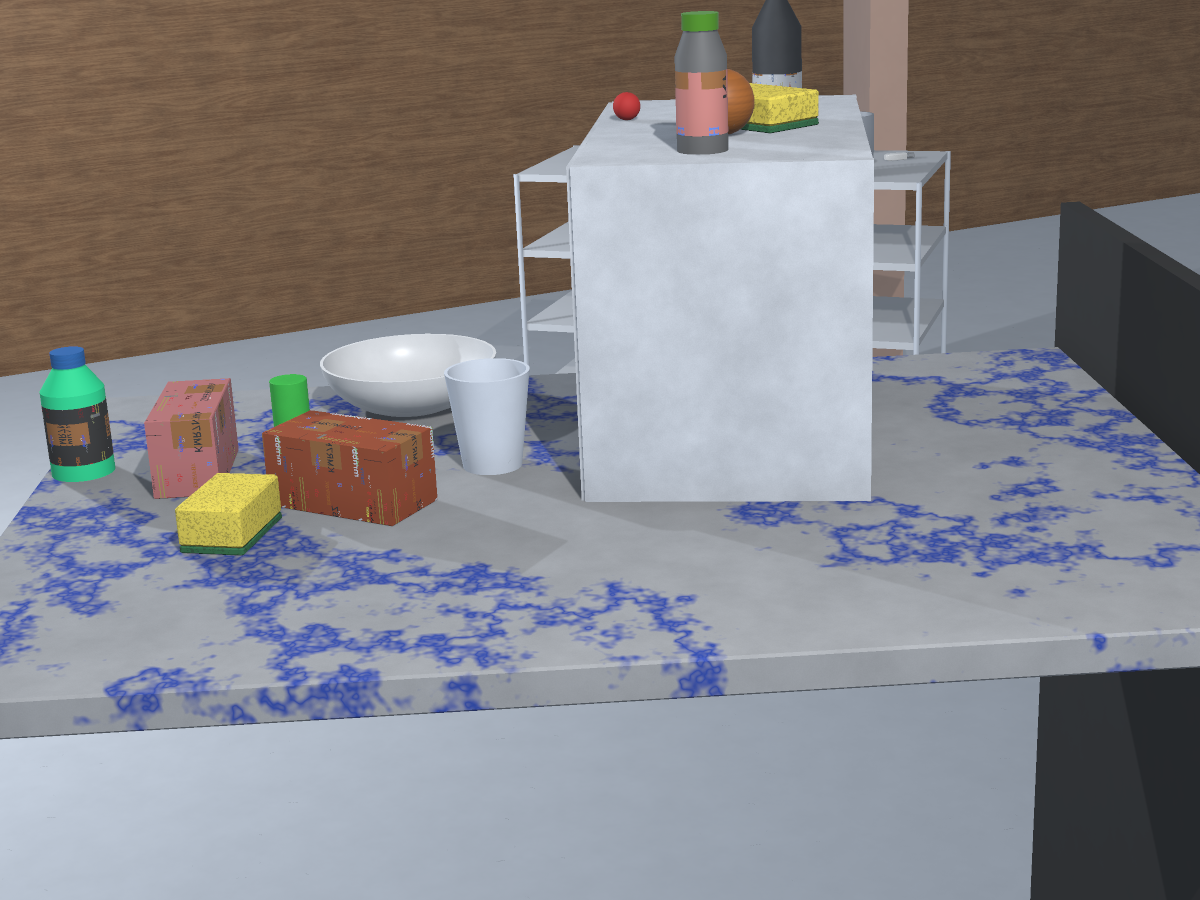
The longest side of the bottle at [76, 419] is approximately 0.4 feet.
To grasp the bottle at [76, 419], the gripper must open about 0.2 feet.
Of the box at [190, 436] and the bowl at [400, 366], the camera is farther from the bowl.
